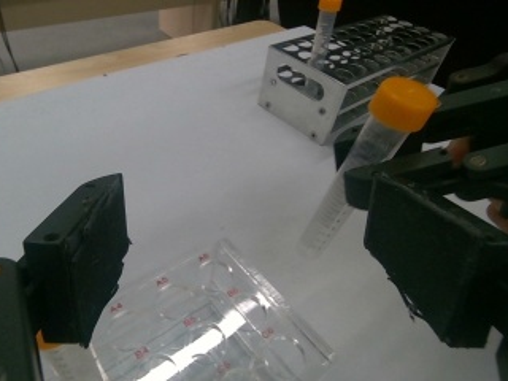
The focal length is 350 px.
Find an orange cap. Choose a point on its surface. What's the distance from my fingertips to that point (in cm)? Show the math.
Where the fingertips would meet: pixel (242, 210), depth ≈ 11.2 cm
Orange cap: pixel (404, 103), depth ≈ 11.8 cm
Ahead = object depth - fingertip depth = 11.8 - 11.2 = 0.6 cm
Right of the fingertips ≈ 5.7 cm
Down from the fingertips ≈ -3.6 cm
Total distance = √(ahead² + right² + down²) = √(0.6² + 5.7² + (-3.6)²) = 6.8 cm
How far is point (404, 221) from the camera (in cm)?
8.6
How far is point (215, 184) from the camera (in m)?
0.314
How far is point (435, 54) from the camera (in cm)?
42.7
